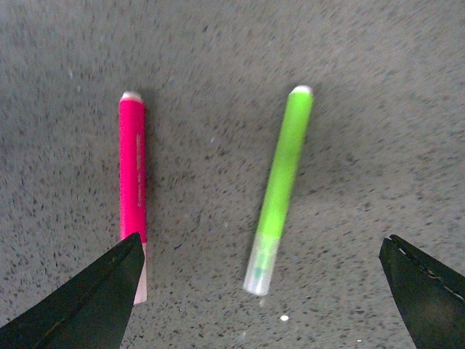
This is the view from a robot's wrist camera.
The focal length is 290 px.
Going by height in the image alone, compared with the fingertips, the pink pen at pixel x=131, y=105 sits higher.
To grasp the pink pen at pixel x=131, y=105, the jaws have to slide left.
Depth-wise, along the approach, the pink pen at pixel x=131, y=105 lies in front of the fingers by 107 mm.
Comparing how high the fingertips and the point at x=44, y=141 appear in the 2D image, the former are lower.
